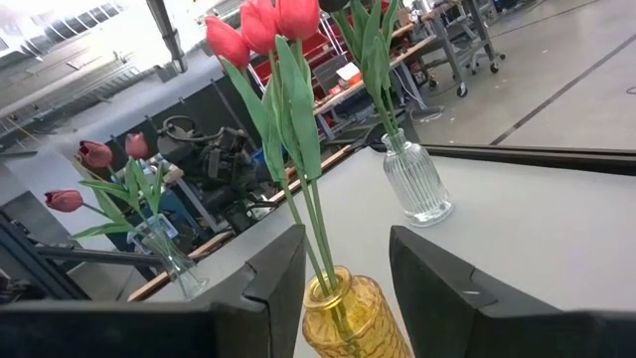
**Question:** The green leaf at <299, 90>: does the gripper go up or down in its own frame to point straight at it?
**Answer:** Up.

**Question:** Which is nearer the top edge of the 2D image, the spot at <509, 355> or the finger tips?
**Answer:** The finger tips.

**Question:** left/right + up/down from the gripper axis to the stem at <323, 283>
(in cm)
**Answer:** Left by 0.8 centimeters; down by 10.9 centimeters.

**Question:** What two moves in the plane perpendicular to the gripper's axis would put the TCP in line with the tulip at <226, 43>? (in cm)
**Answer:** Left by 8.6 centimeters; up by 6.9 centimeters.

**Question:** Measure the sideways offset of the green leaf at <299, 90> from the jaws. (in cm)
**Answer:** Left by 2.5 centimeters.

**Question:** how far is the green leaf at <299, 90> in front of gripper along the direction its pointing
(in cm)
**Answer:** 14.5 centimeters.

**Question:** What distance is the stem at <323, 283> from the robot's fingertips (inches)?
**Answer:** 6.2 inches.

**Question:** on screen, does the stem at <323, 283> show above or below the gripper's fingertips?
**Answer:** Below.

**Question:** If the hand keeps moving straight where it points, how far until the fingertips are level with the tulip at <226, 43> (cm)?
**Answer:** 18.3 centimeters.

